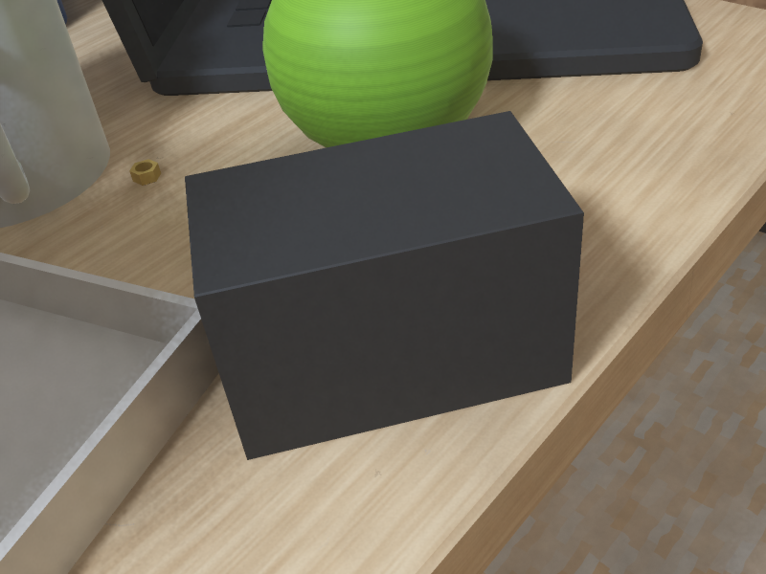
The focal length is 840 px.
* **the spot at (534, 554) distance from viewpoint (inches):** 43.2
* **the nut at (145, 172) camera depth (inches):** 12.5
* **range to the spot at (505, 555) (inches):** 43.3
